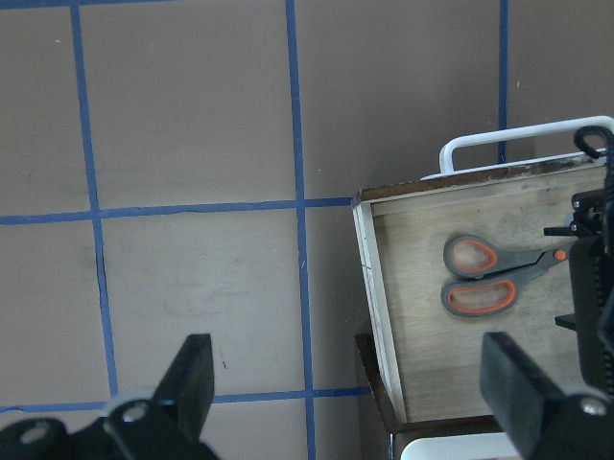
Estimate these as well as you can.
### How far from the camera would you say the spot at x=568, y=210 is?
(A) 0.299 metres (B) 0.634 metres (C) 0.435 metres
(C)

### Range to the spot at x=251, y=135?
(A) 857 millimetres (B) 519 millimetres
(B)

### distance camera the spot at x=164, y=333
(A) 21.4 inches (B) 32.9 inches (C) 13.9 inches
(A)

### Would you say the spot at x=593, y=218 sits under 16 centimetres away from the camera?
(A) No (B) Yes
(A)

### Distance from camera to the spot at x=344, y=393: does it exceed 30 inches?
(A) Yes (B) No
(B)

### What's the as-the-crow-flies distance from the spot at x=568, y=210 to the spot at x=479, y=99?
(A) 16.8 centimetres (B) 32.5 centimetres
(A)

